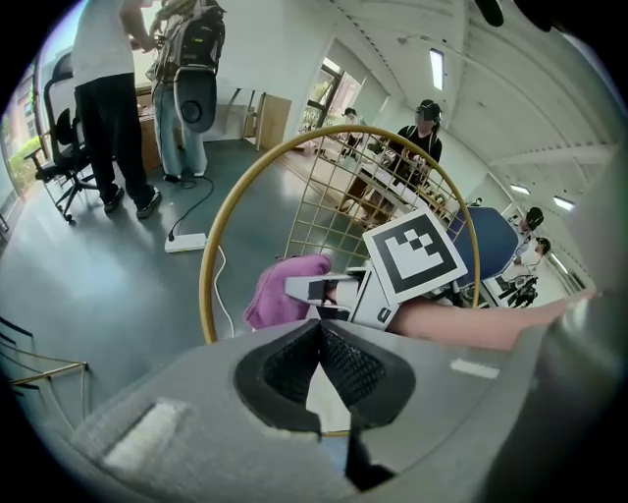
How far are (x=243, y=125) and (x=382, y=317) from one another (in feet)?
8.330

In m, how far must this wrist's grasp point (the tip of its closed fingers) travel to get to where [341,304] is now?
0.030

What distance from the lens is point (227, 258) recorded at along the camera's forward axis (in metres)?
0.690

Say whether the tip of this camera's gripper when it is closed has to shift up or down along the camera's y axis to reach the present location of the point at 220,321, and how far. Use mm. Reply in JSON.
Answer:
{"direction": "down", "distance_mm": 241}

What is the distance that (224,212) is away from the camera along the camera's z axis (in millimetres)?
135

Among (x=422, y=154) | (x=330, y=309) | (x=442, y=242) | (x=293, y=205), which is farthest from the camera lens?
(x=293, y=205)

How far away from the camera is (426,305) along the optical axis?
101 mm

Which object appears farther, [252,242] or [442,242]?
[252,242]

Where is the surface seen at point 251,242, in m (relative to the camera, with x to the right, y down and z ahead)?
(-0.379, -0.047, 0.810)

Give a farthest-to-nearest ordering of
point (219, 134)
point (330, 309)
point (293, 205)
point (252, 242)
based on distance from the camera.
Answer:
1. point (219, 134)
2. point (293, 205)
3. point (252, 242)
4. point (330, 309)

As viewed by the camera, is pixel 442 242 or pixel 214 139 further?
pixel 214 139

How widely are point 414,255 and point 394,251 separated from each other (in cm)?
1.5

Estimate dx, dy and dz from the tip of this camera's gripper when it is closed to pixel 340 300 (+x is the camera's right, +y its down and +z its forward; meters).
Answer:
(0.014, -0.006, 0.027)

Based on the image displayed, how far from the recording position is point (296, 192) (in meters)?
1.321

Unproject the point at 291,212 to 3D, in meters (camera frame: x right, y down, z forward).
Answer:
(-0.198, -0.289, 1.111)

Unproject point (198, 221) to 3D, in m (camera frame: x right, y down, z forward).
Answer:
(-0.714, -0.173, 0.745)

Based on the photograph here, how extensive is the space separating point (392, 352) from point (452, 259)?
0.078 metres

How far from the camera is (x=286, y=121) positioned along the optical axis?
2.053 metres

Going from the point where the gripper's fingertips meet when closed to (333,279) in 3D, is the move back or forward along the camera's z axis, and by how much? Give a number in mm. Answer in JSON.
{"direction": "forward", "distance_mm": 33}

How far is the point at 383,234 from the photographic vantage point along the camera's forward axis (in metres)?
0.117

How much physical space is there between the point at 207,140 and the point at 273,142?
3.811 ft

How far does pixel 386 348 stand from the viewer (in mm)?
63

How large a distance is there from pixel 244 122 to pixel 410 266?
2.500 m

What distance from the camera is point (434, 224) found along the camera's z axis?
10.3 centimetres

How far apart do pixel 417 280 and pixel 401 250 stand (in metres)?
0.026

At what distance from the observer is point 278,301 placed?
19.4cm

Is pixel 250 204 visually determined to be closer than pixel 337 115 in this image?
Yes
